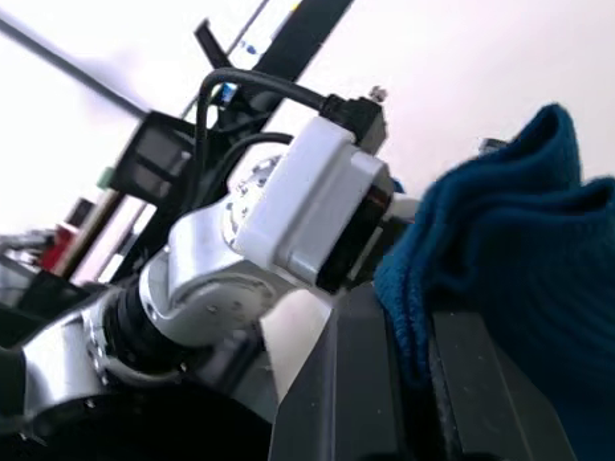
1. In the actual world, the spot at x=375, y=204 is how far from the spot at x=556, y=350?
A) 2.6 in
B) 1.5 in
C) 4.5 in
A)
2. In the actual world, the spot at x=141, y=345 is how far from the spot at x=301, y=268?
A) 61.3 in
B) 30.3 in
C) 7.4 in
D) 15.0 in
C)
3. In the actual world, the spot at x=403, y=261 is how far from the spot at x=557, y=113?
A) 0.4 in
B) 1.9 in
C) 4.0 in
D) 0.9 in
B)
